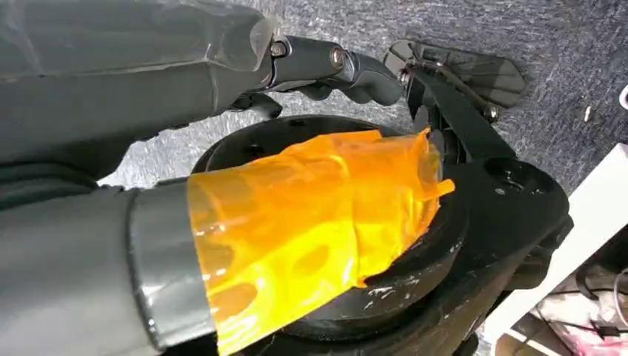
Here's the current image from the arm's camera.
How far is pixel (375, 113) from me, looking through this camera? 68.6 centimeters
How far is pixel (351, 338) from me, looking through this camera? 11.8 centimeters
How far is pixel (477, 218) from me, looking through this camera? 18.7 centimeters
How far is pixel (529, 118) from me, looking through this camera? 55.1 centimeters
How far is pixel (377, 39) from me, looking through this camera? 61.4 centimeters
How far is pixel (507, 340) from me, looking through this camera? 64.0 centimeters
